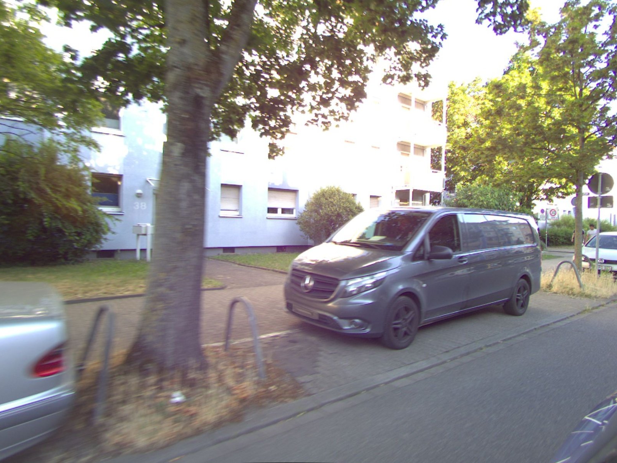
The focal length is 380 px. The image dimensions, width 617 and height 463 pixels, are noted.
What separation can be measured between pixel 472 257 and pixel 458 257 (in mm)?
445

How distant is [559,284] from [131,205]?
1358 centimetres

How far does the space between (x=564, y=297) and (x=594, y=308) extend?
1.08m

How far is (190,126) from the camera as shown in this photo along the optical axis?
3474mm

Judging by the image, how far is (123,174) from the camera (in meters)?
13.6

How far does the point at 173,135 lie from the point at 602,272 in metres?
11.7

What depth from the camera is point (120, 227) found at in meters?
13.6

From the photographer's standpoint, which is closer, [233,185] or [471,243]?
[471,243]

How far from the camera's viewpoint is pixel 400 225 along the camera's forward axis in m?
6.89

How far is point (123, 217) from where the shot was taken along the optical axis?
13724 millimetres

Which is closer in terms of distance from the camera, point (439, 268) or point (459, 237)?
point (439, 268)

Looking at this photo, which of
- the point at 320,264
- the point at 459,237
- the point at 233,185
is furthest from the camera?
the point at 233,185

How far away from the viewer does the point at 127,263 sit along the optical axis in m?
11.1

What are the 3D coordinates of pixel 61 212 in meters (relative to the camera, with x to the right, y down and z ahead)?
(-6.77, -0.50, 10.14)

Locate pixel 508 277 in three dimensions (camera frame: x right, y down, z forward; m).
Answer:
(3.35, 0.73, 6.61)

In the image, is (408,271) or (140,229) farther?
(140,229)

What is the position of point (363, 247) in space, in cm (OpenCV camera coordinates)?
(76, 21, 533)

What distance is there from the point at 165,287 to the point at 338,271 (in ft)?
15.1

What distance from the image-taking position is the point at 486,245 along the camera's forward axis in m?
6.16

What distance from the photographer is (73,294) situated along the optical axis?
688 centimetres

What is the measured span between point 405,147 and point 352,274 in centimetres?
2019

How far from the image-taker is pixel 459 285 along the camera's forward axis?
18.7ft

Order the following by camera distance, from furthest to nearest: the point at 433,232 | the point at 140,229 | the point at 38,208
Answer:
the point at 140,229, the point at 38,208, the point at 433,232
